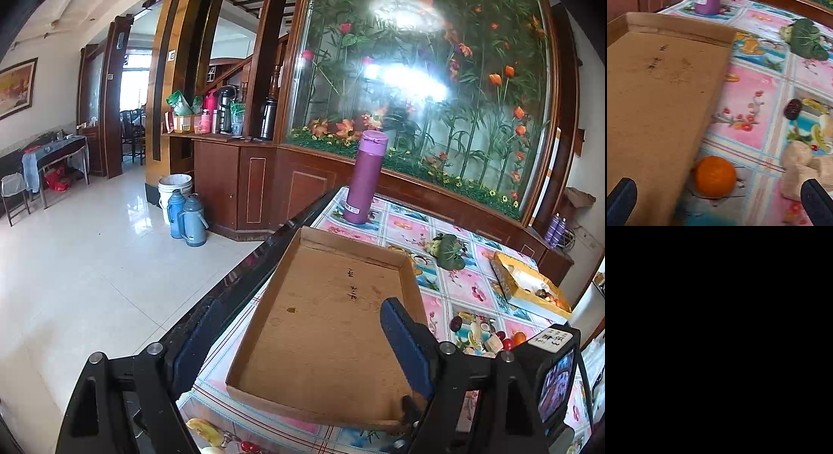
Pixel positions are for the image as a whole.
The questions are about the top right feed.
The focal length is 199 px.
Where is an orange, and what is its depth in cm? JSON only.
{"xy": [715, 176], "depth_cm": 13.7}
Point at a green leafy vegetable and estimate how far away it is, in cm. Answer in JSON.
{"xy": [807, 39], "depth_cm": 33.0}
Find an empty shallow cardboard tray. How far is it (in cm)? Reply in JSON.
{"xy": [618, 106], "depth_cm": 19.3}
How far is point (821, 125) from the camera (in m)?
0.221
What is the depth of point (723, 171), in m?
0.140
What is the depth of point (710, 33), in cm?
29.3
